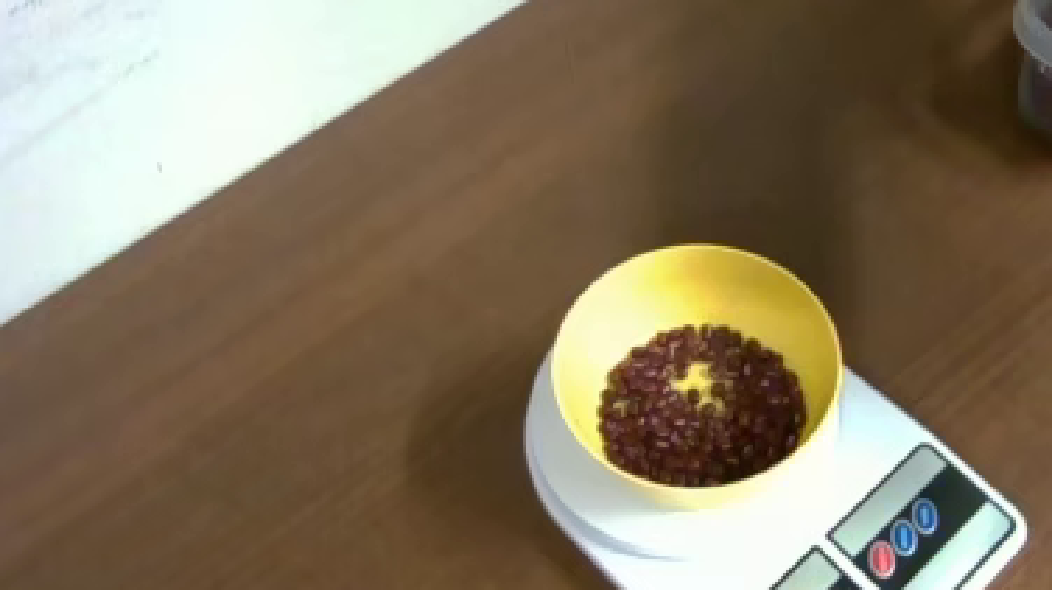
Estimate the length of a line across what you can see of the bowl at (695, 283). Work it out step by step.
Real span ≈ 12.0 cm
Opposite edges: (552, 376), (840, 376)
Span in the image = 840 - 552 = 288 px
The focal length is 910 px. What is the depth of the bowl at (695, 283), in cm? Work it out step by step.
Distance from the camera = focal length · real span / span in the image = 910 · 12.0 / 288 = 37.9 cm
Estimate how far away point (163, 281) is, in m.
0.532
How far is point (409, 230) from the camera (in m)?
0.539
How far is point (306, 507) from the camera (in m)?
0.450
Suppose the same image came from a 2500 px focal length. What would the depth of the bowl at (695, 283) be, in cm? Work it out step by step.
Distance from the camera = focal length · real span / span in the image = 2500 · 12.0 / 288 = 104.2 cm
